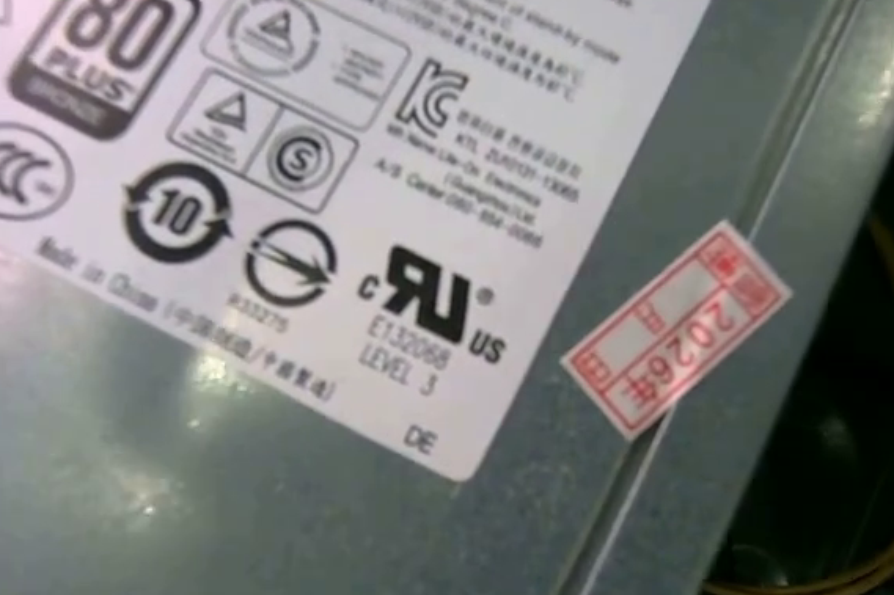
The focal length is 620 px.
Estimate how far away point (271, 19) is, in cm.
4.3
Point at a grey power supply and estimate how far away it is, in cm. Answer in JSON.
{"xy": [288, 558], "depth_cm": 3.8}
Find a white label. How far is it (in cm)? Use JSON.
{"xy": [382, 181], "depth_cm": 4.2}
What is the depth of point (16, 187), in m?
0.041
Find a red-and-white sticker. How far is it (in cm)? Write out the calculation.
Pixel: (676, 330)
Edges: (594, 401), (759, 258)
Size in the image = sqrt((759 - 594)^2 + (401 - 258)^2) = 218 px
Real size: about 1.5 cm
Distance from the camera = focal length * real size / size in the image = 620 * 1.5 / 218 = 4.3 cm
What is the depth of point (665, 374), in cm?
4.1
